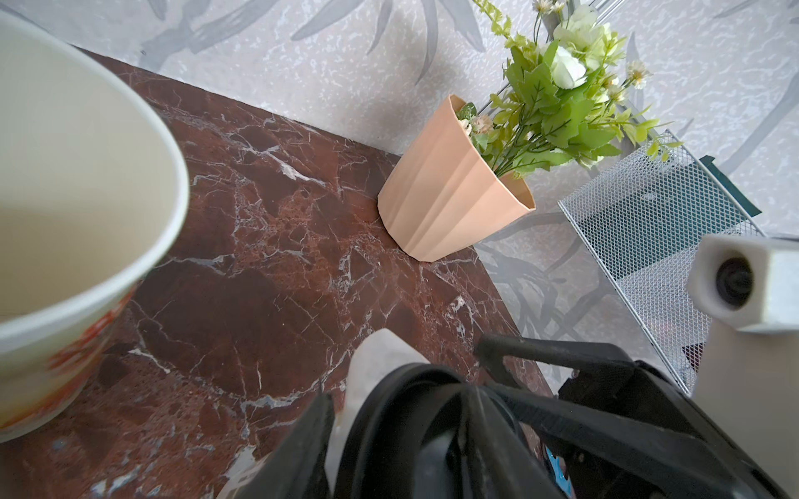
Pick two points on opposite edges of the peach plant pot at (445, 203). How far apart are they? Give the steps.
Real size ≈ 16.6 cm
Edge pixels: (410, 146), (480, 239)
Size in the image = √((480 − 410)² + (239 − 146)²) = 116 px
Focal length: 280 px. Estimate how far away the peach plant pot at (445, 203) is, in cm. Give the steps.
Distance = focal length × real size ÷ size in the image = 280 × 16.6 ÷ 116 = 40.1 cm
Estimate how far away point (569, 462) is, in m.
0.157
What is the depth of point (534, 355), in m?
0.156
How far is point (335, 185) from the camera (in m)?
0.423
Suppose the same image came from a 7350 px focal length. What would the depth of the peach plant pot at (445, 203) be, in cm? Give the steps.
Distance = focal length × real size ÷ size in the image = 7350 × 16.6 ÷ 116 = 1051.8 cm
